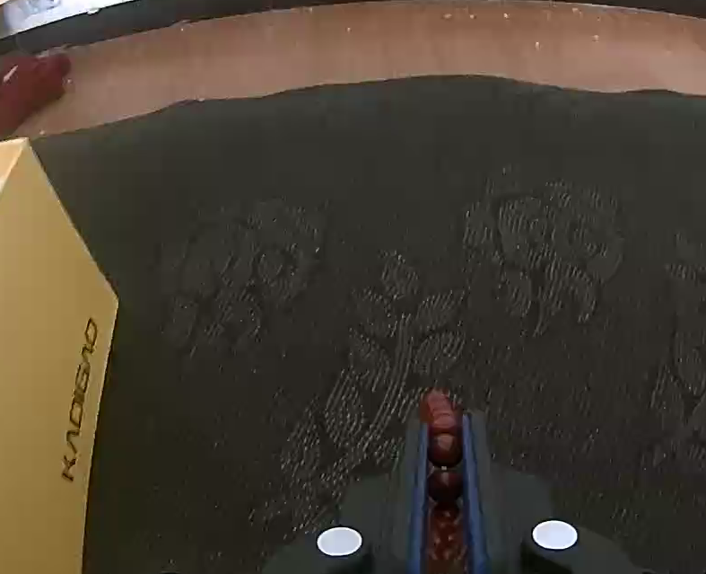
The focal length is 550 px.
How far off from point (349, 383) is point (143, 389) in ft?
0.32

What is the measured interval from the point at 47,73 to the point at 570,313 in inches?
56.12

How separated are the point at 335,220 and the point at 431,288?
0.07 m

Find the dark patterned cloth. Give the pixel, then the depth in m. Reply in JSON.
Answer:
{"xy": [525, 269], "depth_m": 0.266}

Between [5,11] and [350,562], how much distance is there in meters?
1.79

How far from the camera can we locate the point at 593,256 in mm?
268

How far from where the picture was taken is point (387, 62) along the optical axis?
1.19 metres

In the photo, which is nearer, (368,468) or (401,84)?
(368,468)

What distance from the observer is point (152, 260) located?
0.938ft

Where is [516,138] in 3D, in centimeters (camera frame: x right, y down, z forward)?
(10.1, -9.4, 32.7)

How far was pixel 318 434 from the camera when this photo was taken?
224mm

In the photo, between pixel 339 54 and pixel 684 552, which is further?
pixel 339 54

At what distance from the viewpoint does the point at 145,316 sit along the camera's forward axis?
10.43 inches

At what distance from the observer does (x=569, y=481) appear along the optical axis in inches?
7.95

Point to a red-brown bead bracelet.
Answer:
(441,445)

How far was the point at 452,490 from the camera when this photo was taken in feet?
0.36

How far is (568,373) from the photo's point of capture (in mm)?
231

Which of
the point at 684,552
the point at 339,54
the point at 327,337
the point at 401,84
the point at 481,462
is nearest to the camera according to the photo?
the point at 481,462

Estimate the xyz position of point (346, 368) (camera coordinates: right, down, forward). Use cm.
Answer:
(-0.3, 3.6, 24.1)
